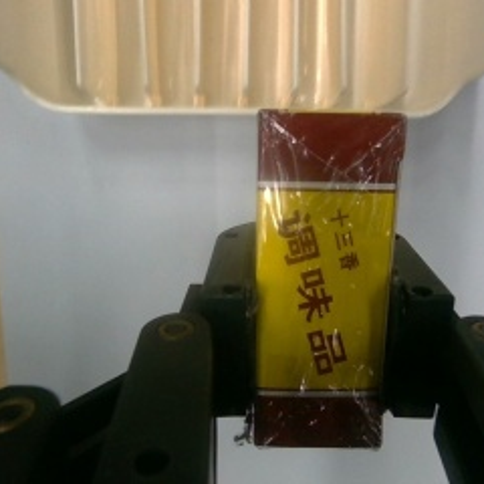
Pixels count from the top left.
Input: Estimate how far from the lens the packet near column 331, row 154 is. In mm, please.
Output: 80 millimetres
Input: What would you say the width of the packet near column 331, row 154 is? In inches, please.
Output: 1.0 inches
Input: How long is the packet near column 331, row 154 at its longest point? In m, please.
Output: 0.063 metres
